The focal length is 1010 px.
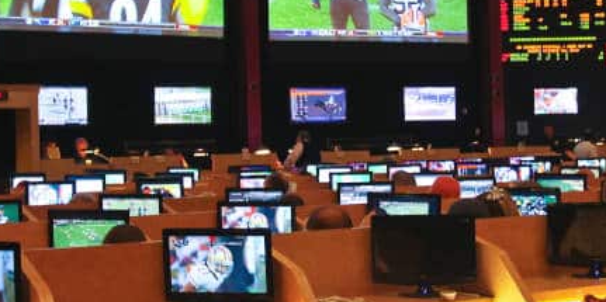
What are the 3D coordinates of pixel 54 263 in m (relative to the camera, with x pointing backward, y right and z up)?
(-4.41, -1.09, -0.49)

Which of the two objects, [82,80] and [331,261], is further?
[82,80]

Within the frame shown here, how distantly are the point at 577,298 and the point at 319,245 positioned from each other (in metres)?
1.35

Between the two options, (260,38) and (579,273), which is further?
(260,38)

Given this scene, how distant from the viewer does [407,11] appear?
2142 centimetres

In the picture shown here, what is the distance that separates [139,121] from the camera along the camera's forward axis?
20.0 m

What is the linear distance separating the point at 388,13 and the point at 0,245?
17668 mm

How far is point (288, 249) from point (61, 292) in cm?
111

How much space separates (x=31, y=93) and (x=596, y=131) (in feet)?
40.7

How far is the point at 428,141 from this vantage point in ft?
73.6

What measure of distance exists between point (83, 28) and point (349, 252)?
1445 cm

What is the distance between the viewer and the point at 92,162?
14571 mm

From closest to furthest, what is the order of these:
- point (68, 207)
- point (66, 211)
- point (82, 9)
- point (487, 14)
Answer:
point (66, 211) → point (68, 207) → point (82, 9) → point (487, 14)

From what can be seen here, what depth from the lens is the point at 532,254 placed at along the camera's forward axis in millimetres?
5501

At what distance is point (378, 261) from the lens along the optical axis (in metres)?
5.04

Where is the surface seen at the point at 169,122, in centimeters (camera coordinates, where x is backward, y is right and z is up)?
(-2024, -268, 56)

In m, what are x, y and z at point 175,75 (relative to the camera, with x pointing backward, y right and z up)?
(-20.41, -2.59, 1.54)

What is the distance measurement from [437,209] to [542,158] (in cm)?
747

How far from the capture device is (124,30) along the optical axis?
18.9m

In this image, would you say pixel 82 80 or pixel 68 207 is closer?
pixel 68 207

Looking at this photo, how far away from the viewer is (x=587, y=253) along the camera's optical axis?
5.44 meters

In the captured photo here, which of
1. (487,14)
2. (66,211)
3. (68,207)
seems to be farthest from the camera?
(487,14)

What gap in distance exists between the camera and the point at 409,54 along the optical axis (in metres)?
21.7
